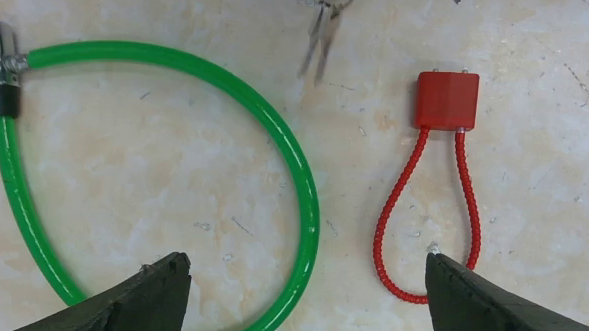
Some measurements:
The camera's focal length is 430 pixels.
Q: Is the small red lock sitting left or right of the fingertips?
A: right
